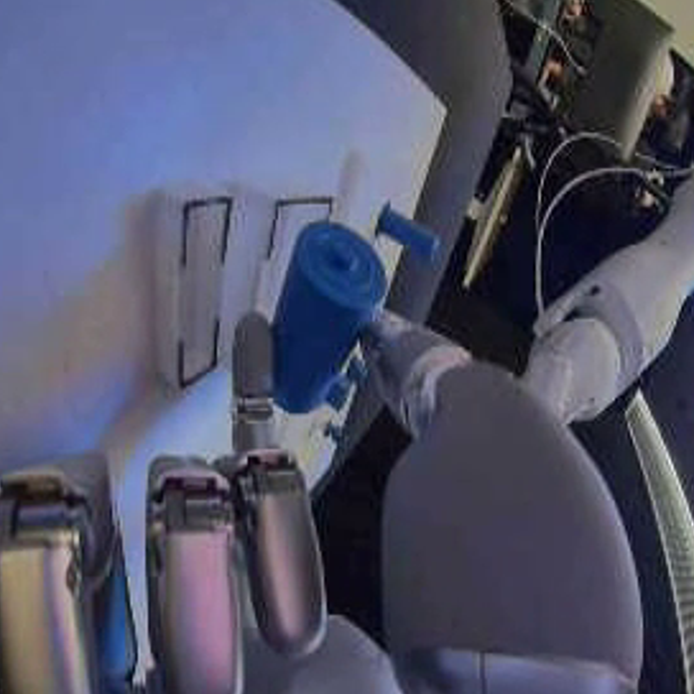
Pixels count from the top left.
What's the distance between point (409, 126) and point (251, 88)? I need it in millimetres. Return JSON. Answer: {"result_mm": 161}
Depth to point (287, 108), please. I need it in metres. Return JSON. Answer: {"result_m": 0.125}
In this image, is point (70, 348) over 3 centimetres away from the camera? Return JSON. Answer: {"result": true}
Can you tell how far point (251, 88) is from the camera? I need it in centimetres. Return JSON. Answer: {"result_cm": 10.5}
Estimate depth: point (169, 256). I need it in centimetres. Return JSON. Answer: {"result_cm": 9.8}
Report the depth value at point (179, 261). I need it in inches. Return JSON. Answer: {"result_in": 3.8}
